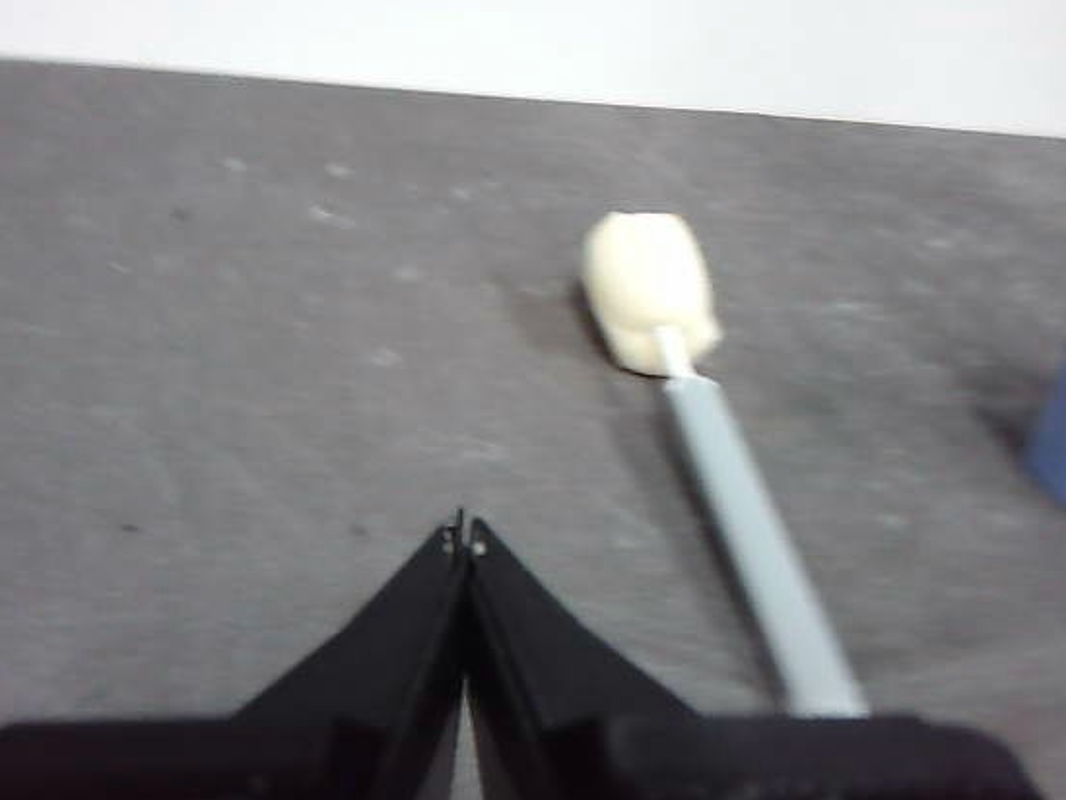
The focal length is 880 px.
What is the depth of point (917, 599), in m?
0.307
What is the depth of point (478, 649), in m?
0.107
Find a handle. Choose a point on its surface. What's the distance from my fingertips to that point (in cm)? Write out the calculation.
Where the fingertips would meet: pixel (462, 548), depth ≈ 13.3 cm
Handle: pixel (822, 688), depth ≈ 25.5 cm
Ahead = object depth - fingertip depth = 25.5 - 13.3 = 12.2 cm
Right of the fingertips ≈ 10.3 cm
Down from the fingertips ≈ 6.5 cm
Distance = sqrt(ahead^2 + right^2 + down^2) = sqrt(12.2^2 + 10.3^2 + 6.5^2) = 17.2 cm
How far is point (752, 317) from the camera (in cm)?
47.5
